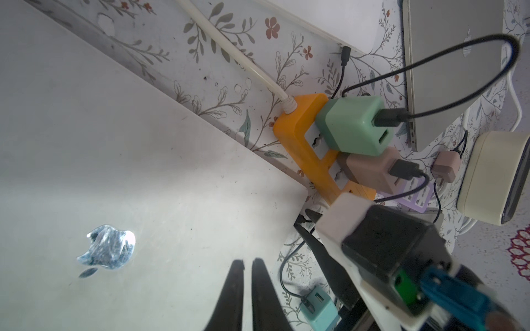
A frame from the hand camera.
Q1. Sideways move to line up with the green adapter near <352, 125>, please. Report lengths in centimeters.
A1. right by 7.4 cm

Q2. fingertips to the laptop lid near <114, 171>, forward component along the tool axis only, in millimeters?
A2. 40 mm

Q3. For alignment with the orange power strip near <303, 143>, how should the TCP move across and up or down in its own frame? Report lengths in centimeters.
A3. right by 4.7 cm; up by 2.9 cm

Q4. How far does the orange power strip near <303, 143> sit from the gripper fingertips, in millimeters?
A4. 108 mm

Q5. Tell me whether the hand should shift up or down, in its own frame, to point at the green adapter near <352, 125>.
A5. up

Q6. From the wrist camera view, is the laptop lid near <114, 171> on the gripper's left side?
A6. yes

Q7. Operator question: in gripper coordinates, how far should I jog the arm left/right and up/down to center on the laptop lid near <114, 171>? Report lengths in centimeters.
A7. left by 8.6 cm; up by 3.1 cm

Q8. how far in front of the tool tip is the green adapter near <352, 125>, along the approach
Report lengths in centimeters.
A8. 7.1 cm

